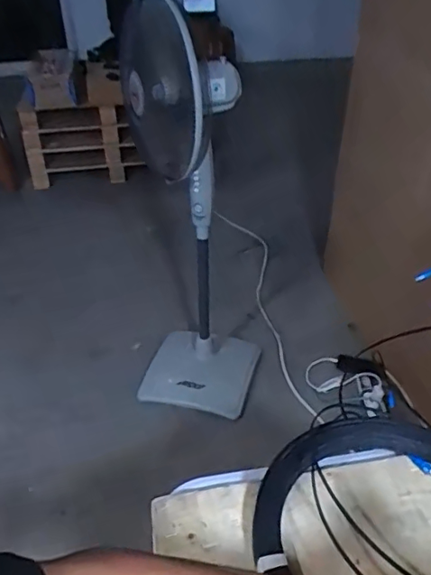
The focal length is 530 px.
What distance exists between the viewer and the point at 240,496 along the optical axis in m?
0.670

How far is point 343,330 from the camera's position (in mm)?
2243

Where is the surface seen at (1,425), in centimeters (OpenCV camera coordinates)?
(-74.5, 48.0, 185.8)

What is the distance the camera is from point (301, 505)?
65.9 centimetres

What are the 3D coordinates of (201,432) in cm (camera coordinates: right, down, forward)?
(-4.7, 49.3, 179.8)

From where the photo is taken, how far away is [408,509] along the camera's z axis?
0.648 metres

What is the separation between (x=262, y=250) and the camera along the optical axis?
8.512 feet

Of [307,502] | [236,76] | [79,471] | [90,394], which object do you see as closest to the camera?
[307,502]

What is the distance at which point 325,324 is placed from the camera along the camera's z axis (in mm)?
2278

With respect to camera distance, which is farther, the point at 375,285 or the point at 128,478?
the point at 375,285

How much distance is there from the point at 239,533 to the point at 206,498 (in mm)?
61

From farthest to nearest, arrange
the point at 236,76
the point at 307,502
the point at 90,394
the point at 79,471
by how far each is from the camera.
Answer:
the point at 90,394
the point at 79,471
the point at 236,76
the point at 307,502

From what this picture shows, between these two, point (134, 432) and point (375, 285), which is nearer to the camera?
point (134, 432)

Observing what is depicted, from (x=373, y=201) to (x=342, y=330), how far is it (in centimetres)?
59.5

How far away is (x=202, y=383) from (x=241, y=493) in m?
1.213

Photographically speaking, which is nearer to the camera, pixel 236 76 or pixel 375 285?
pixel 236 76

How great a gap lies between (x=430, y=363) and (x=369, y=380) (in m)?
0.297

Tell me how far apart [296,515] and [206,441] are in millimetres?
1163

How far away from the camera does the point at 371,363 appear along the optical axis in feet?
5.946

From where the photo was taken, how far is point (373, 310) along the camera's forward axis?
82.50 inches

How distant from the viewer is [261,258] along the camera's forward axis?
2596mm

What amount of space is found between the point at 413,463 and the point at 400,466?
0.74 inches

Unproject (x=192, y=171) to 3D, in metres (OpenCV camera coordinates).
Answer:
(-0.063, -0.318, 1.458)
